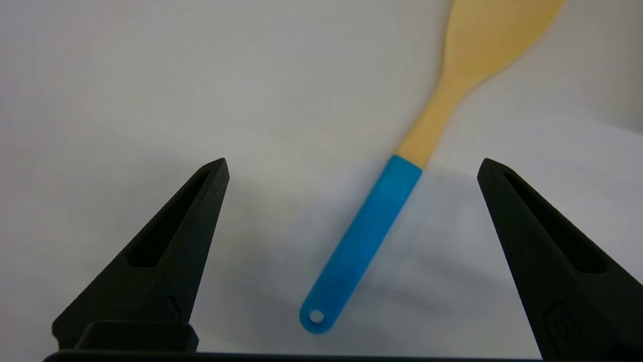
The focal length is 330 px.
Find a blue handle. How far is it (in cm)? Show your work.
Location: (355, 250)
Endpoints: (308, 330), (408, 161)
Size in the image = √((408 - 308)² + (330 - 161)²) = 196 px
Actual size ≈ 9.5 cm
Depth = focal length · actual size / size in the image = 330 · 9.5 / 196 = 16.0 cm
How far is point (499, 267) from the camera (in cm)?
16.3
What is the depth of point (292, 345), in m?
0.166
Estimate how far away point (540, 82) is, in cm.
16.9
